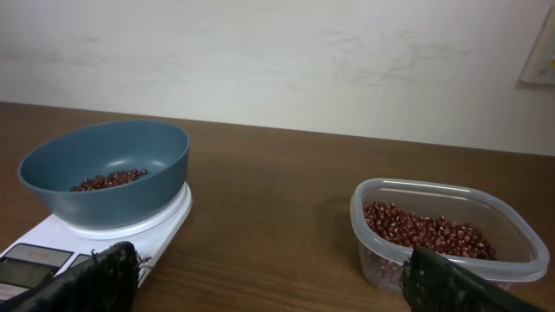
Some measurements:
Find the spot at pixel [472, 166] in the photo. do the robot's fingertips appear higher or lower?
lower
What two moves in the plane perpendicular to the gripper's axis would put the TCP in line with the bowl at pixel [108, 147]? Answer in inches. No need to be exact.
left by 9 inches / down by 3 inches
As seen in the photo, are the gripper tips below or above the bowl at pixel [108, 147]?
below
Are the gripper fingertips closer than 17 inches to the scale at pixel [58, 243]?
yes
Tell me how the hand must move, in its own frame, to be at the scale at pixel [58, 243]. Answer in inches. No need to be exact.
left by 9 inches / down by 5 inches / forward by 6 inches
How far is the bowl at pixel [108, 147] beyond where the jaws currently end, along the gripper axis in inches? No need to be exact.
11 inches
